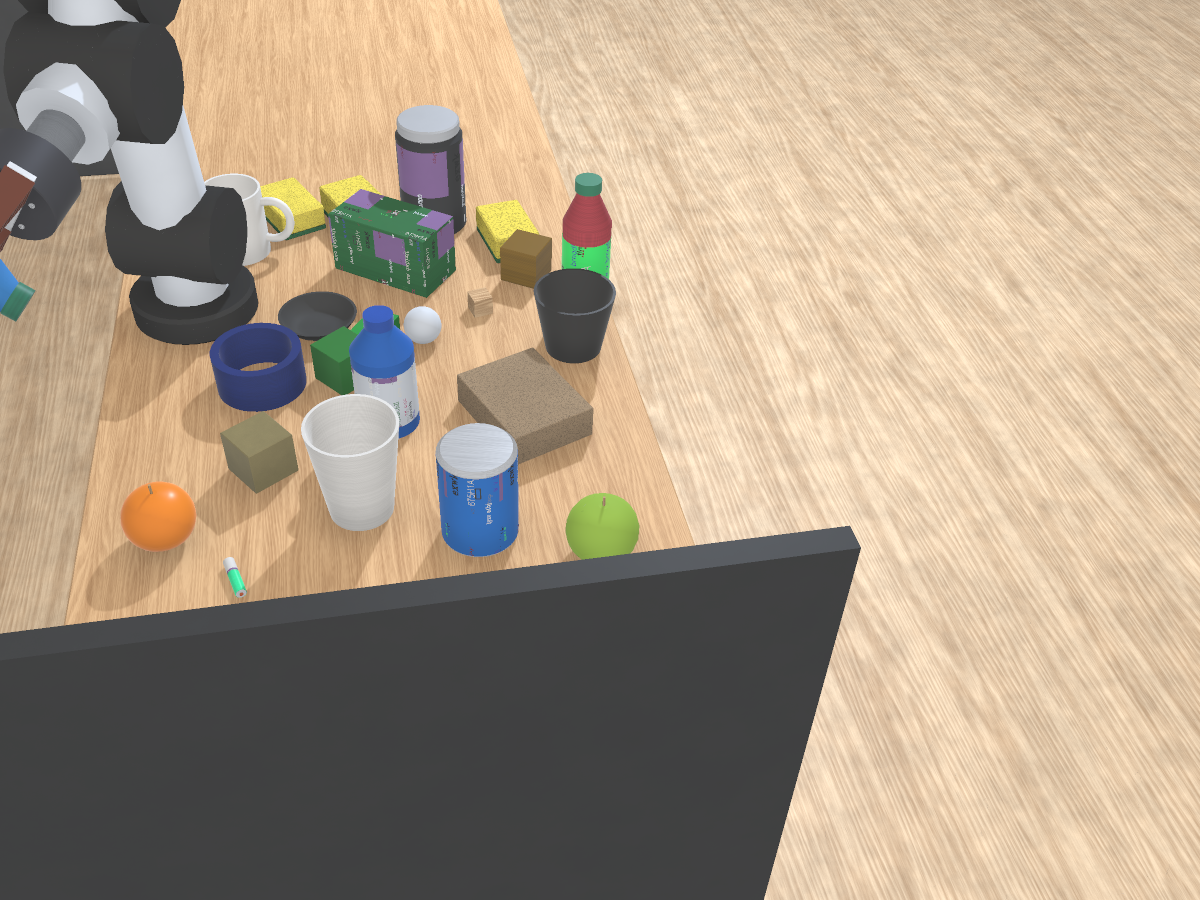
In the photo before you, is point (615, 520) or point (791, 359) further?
point (791, 359)

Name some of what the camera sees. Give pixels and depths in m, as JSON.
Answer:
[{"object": "cube", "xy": [480, 302], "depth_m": 1.369}, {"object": "box", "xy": [526, 403], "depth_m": 1.208}]

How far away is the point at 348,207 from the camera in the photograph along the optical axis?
1404mm

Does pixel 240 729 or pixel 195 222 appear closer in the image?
pixel 240 729

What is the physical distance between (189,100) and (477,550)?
41.61 inches

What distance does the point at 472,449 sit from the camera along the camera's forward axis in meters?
1.045

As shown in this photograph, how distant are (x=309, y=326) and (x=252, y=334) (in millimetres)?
88

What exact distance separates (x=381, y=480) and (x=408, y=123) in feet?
1.797

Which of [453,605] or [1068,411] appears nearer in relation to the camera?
[453,605]

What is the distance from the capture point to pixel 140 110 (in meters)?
1.034

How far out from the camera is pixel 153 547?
3.478 ft

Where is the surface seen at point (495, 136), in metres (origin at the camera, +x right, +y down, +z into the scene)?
(-0.155, -0.464, 1.719)

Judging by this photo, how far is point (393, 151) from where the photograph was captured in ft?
5.490

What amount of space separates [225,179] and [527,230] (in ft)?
1.237

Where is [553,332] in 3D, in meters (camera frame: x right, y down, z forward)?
(-0.052, -0.131, 1.292)

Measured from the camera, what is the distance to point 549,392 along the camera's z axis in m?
1.223

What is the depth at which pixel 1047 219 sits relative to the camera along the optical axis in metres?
2.913

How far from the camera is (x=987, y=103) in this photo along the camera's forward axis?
3393 millimetres
